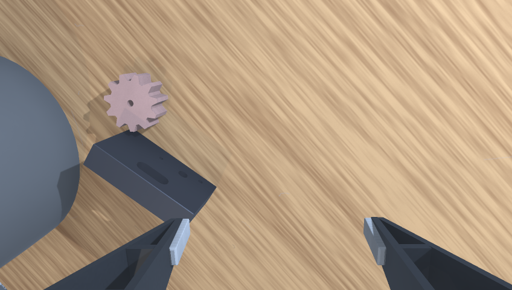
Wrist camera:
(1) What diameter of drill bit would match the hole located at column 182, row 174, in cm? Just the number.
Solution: 1.0
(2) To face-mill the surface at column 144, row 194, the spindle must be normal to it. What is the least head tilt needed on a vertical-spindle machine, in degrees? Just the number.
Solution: 0
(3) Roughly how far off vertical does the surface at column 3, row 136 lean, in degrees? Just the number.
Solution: 1
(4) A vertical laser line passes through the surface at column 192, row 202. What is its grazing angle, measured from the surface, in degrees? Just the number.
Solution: 0
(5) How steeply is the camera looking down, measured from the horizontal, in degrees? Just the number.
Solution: 71
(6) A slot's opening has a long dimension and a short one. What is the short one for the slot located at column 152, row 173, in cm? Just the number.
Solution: 1.3
